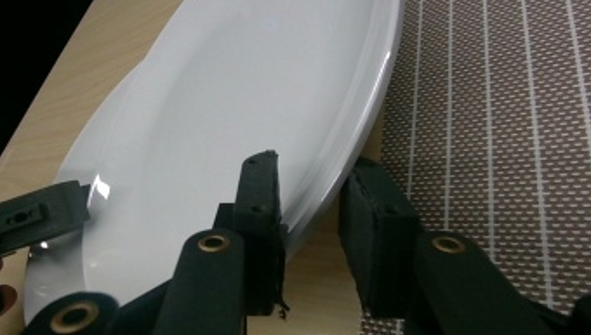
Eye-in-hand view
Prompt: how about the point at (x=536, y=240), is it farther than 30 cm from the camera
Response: no

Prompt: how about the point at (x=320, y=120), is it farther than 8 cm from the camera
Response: yes

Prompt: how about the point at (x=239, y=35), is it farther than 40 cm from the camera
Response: no

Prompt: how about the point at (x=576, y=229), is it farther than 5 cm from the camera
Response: yes

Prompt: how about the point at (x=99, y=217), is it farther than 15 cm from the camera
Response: yes

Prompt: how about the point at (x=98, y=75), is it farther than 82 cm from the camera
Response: no

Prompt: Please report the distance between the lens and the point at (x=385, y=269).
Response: 7.5 cm

